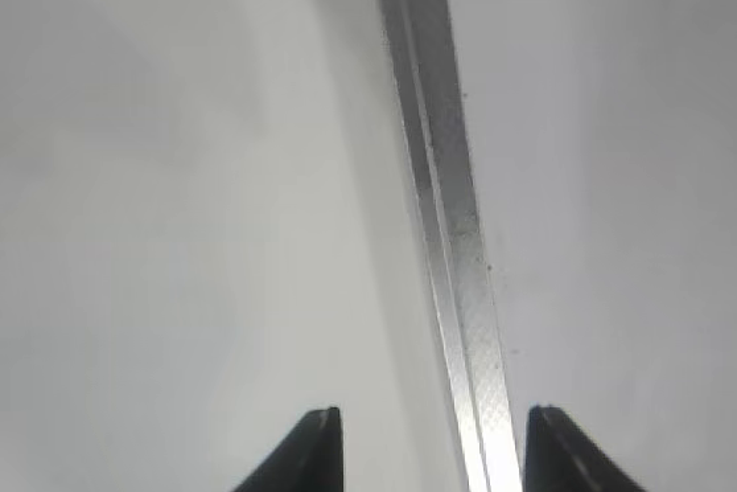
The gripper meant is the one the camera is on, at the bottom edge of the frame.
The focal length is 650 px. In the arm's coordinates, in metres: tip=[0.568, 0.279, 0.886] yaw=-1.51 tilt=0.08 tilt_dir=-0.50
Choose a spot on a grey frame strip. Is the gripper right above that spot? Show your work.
Grey frame strip: at (418, 24)
Where the gripper would land: (421, 309)
Offset right in the image ~ -0.001 m
Offset up in the image ~ 0.083 m
Image right, in the arm's axes = (cos(yaw), sin(yaw)) = (cos(-1.51), sin(-1.51)) = (0.061, -0.998)
Image up, in the arm's axes = (-sin(yaw), cos(yaw)) = (0.998, 0.061)
Move = offset right * image right + offset up * image up = -0.001 * (0.061, -0.998) + 0.083 * (0.998, 0.061) = (0.083, 0.006) m
Goal = tip + move = (0.568, 0.279) + (0.083, 0.006) = (0.651, 0.285) m
Length of the move = sqrt(0.083**2 + 0.006**2) = 0.083 m
Lined up (within 0.02 m)? 0.083 >= 0.02, so no
